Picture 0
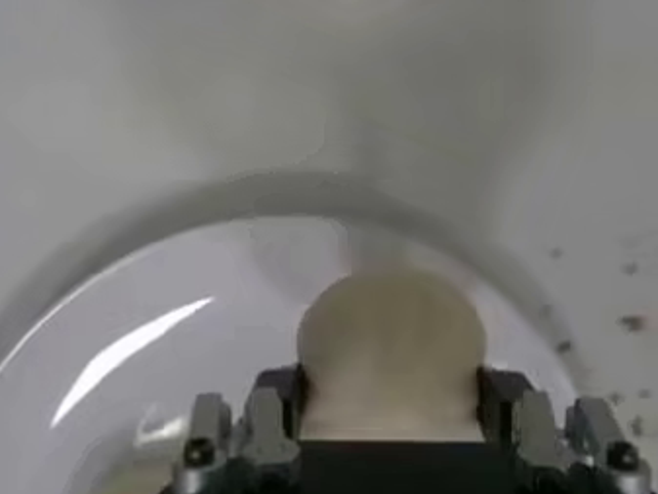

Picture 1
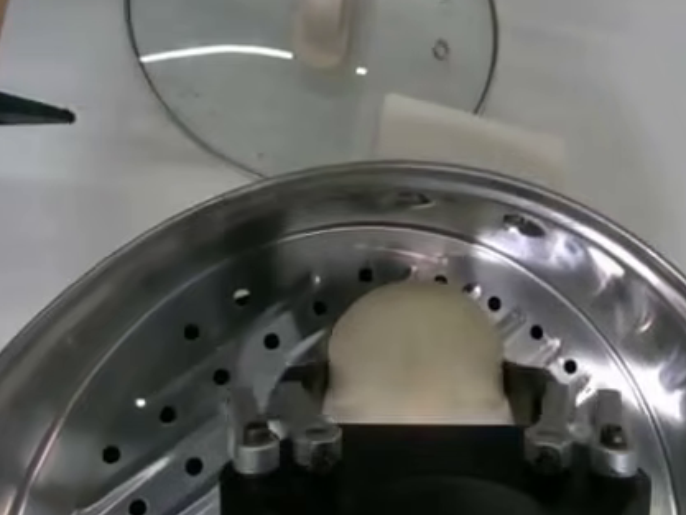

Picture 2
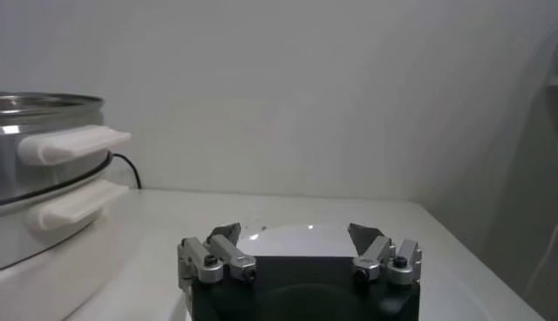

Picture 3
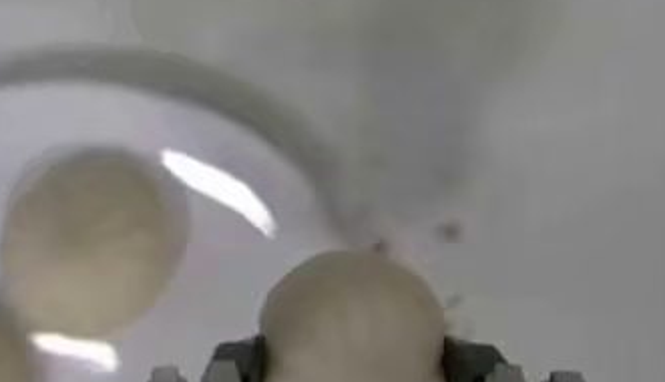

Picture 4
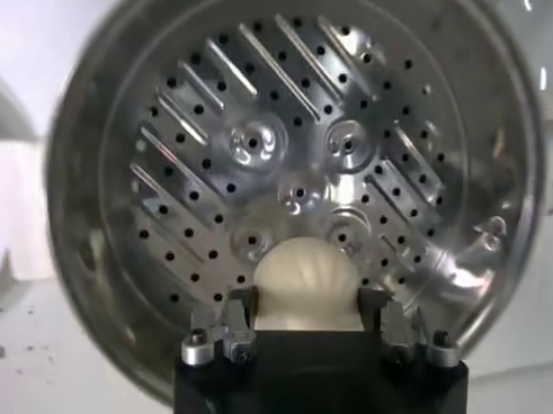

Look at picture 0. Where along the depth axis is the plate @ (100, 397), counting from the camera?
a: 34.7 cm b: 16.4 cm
a
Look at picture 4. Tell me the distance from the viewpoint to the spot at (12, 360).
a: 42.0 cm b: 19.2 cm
a
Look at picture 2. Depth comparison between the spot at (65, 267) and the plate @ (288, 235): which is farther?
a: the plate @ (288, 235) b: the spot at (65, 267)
a
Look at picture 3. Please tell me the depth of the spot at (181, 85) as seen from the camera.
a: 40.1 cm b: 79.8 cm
a
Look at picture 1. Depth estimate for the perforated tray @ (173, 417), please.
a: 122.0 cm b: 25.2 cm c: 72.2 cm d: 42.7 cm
b
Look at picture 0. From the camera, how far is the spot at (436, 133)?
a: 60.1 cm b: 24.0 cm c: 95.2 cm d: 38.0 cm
d
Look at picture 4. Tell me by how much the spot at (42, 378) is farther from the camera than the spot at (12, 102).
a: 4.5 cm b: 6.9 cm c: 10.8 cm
b
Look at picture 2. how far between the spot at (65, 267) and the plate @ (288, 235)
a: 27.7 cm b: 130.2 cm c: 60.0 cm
a
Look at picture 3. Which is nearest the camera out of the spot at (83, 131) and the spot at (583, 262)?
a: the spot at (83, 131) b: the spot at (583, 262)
a
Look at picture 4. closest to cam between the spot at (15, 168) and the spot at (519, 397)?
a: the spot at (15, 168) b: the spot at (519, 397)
a
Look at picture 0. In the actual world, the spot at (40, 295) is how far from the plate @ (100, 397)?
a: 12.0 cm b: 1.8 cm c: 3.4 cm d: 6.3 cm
d
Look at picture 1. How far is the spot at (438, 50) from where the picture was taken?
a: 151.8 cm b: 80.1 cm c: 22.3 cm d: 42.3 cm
d
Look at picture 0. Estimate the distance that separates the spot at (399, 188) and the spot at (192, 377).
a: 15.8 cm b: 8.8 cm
a
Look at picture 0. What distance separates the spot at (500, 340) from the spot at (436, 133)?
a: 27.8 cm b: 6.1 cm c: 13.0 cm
c
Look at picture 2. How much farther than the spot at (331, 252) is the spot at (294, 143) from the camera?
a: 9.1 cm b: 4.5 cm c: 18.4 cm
c
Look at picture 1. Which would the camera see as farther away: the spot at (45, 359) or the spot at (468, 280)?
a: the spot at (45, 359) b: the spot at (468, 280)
b
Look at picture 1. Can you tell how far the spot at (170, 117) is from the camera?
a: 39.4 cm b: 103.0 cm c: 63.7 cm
a
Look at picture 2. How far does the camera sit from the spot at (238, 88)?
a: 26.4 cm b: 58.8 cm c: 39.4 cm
b
